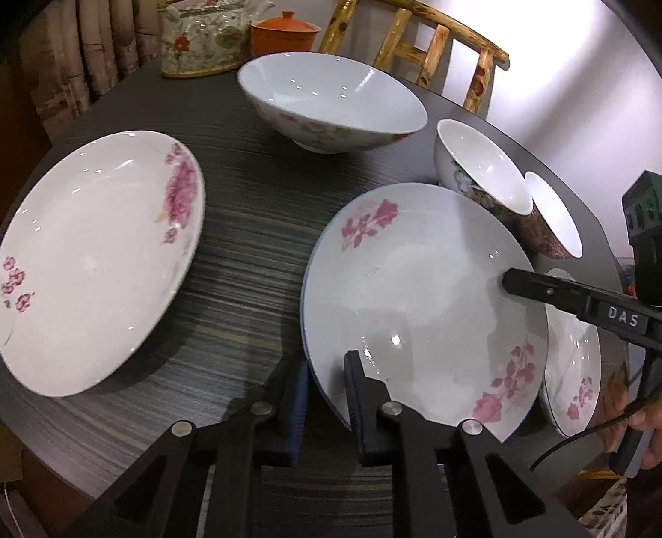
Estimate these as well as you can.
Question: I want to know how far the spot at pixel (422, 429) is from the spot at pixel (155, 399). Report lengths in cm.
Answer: Around 12.7 centimeters.

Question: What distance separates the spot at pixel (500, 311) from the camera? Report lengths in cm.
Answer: Around 16.3 centimeters.

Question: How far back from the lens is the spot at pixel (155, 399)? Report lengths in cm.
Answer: Around 10.2 centimeters.

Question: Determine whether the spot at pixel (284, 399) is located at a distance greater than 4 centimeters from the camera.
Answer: Yes.

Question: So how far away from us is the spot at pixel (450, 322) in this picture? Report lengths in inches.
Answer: Around 6.2 inches.

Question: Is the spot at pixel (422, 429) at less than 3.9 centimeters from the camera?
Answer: No.

